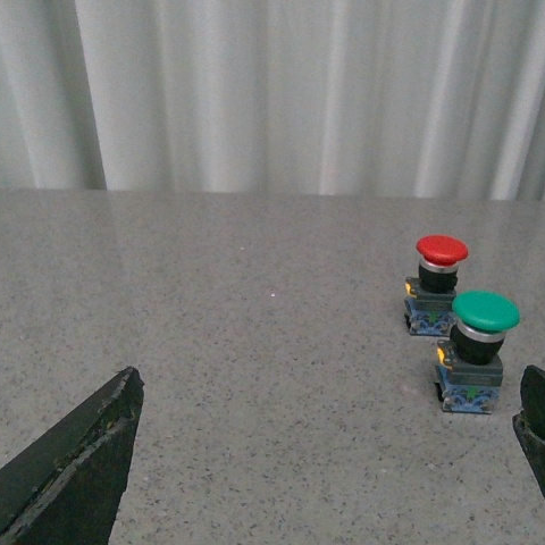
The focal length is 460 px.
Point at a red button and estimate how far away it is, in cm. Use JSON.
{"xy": [444, 250], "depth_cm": 33.5}
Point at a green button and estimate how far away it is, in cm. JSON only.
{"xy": [486, 311], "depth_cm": 26.4}
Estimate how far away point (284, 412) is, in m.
0.288
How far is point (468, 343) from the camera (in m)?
0.267
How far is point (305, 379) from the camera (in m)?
0.315
